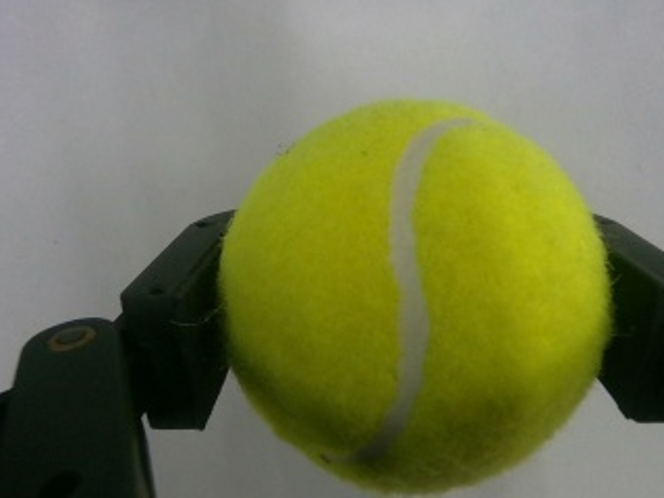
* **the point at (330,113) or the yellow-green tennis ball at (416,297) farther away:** point at (330,113)
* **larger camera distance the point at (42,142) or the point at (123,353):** point at (42,142)
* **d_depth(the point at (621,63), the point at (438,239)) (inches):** 2.9
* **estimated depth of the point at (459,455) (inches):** 2.5
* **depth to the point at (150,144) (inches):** 6.0
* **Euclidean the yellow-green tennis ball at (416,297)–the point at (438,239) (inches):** 0.3
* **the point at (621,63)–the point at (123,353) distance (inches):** 6.2
